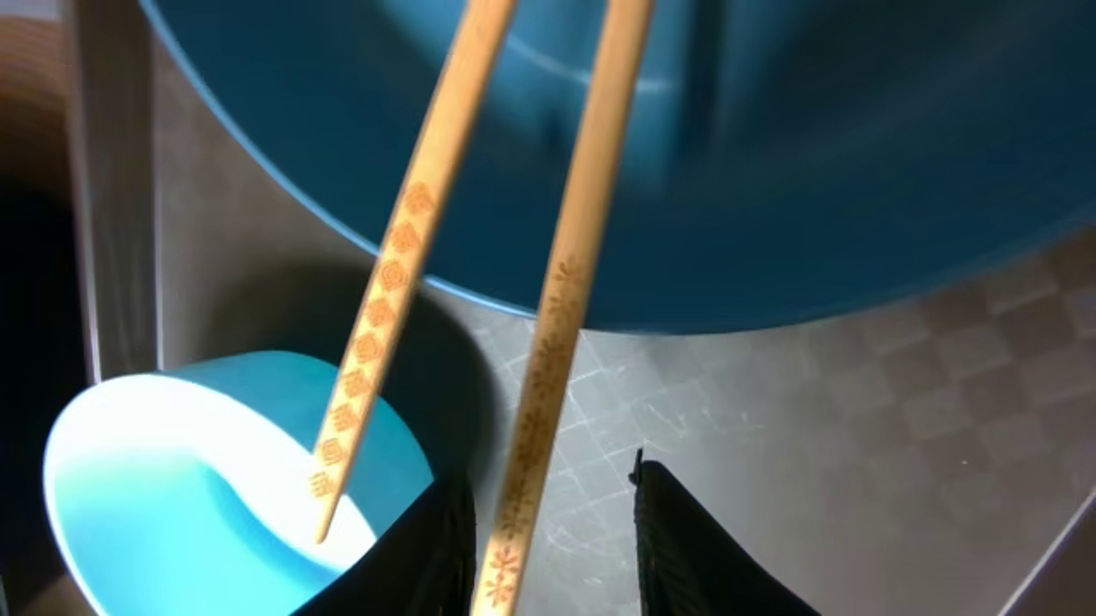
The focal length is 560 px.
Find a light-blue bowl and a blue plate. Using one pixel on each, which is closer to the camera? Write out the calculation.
Light-blue bowl: pixel (190, 462), depth ≈ 19.8 cm
Blue plate: pixel (822, 137), depth ≈ 11.4 cm
Compare the depths: 11.4 < 19.8
Closer: blue plate
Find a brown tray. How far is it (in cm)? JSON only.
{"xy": [822, 447], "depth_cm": 14.3}
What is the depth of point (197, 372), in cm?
14.6
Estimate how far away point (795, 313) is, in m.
0.089
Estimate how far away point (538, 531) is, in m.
0.177
